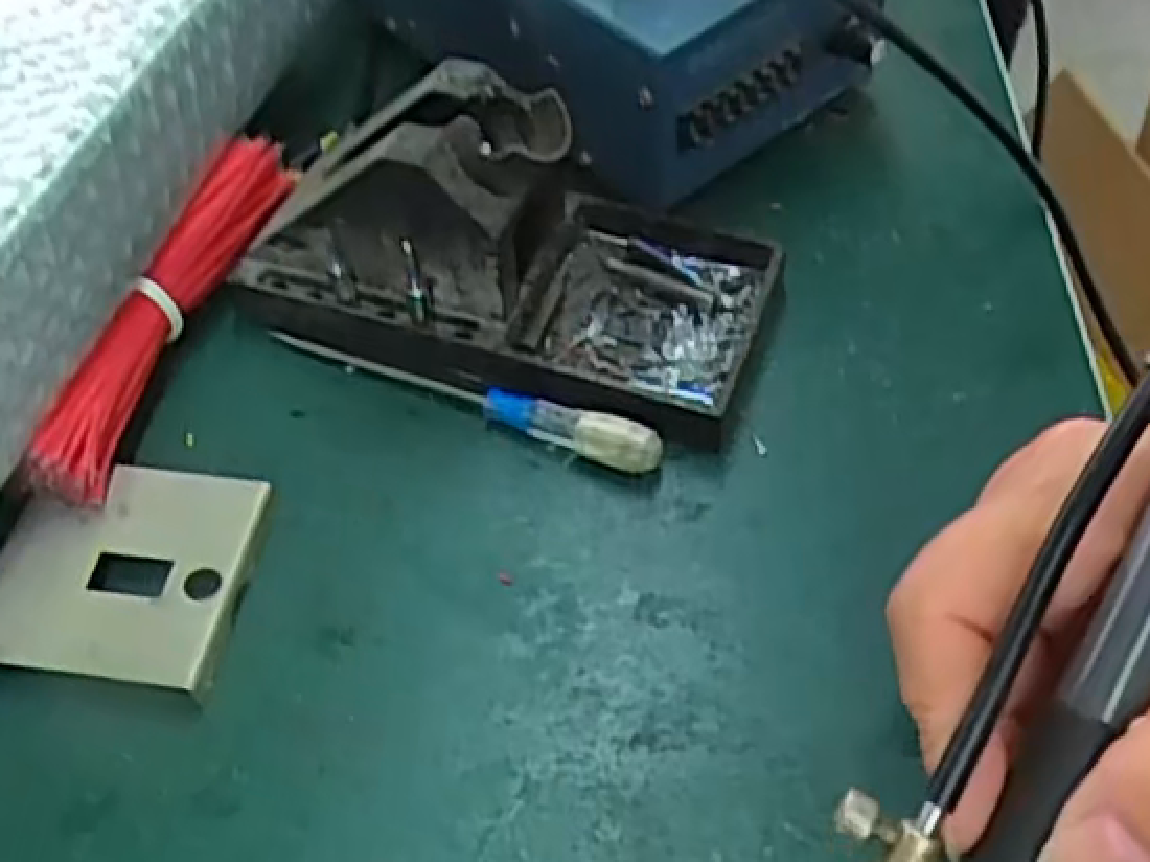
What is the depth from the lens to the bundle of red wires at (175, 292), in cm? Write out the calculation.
Edges: (267, 138), (54, 491)
Physical size parallel to the image plane: about 12.4 cm
Apparent size = sqrt((267 - 54)^2 + (491 - 138)^2) = 412 px
Focal length: about 1210 px
Distance = focal length * physical size / apparent size = 1210 * 12.4 / 412 = 36.4 cm
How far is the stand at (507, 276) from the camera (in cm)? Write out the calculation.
Edges: (300, 178), (758, 332)
Physical size parallel to the image plane: about 14.4 cm
Apparent size = sqrt((758 - 300)^2 + (332 - 178)^2) = 483 px
Distance = focal length * physical size / apparent size = 1210 * 14.4 / 483 = 36.1 cm
